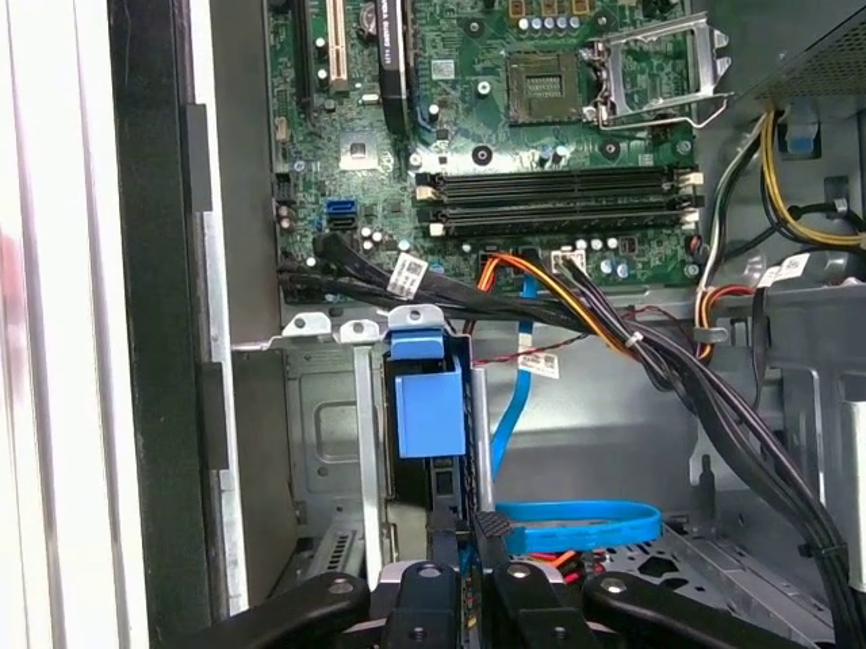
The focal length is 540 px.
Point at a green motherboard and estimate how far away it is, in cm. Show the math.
Position in the image: (462, 185)
Opposite edges: (274, 143), (692, 143)
Apparent size = 692 - 274 = 418 px
Real size: about 24.2 cm
Distance from the camera = focal length * real size / apparent size = 540 * 24.2 / 418 = 31.3 cm
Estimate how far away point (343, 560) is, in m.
0.28
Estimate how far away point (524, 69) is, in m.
0.31
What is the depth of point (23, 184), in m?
0.33
